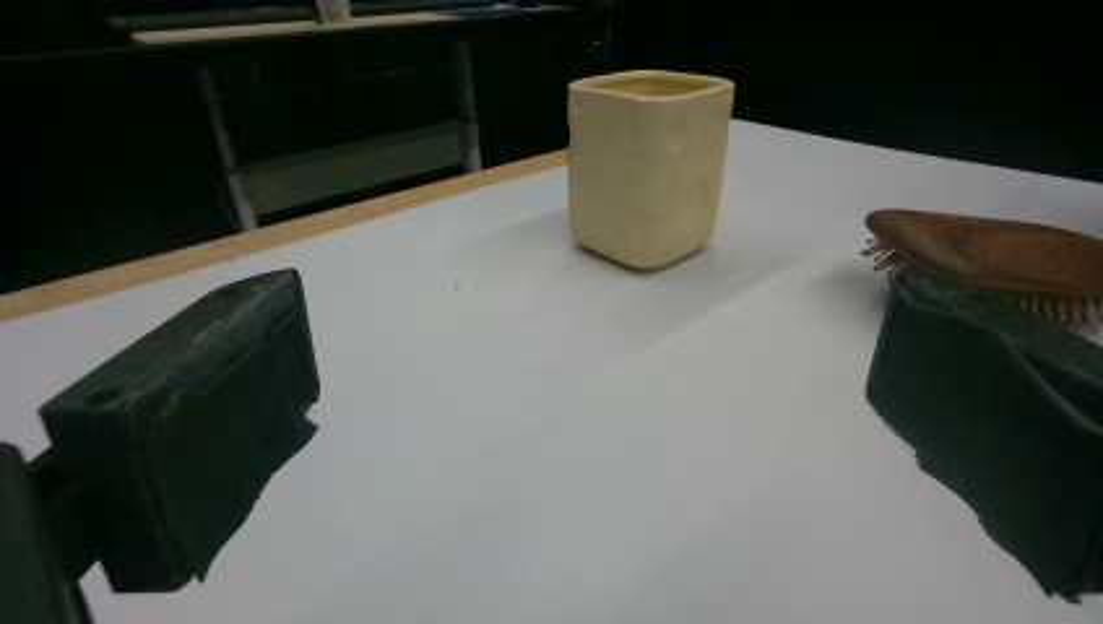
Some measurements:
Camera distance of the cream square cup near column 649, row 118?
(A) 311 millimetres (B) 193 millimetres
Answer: (A)
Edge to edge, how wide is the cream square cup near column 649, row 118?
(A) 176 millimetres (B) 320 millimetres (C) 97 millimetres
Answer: (C)
